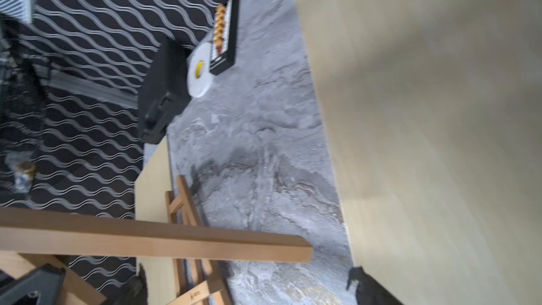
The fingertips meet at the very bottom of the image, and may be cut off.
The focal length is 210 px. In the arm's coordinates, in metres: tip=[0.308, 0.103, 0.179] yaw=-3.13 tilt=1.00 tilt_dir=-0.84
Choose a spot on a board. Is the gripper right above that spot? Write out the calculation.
Board: pixel (451, 145)
Spot straight below the gripper: (376, 251)
Gap right in the picture ~ 0.068 m
Gap up in the picture ~ 0.086 m
Picture right, in the arm's axes = (cos(yaw), sin(yaw)) = (cos(-3.13), sin(-3.13)) = (-1.000, -0.012)
Picture up, in the arm's axes = (-sin(yaw), cos(yaw)) = (0.012, -1.000)
Move = gap right * picture right + gap up * picture up = 0.068 * (-1.000, -0.012) + 0.086 * (0.012, -1.000) = (-0.067, -0.087) m
Goal = tip + move = (0.308, 0.103) + (-0.067, -0.087) = (0.241, 0.016) m
Distance to move = sqrt((-0.067)**2 + (-0.087)**2) = 0.110 m
Lined up (within 0.02 m)? 0.110 >= 0.02, so no
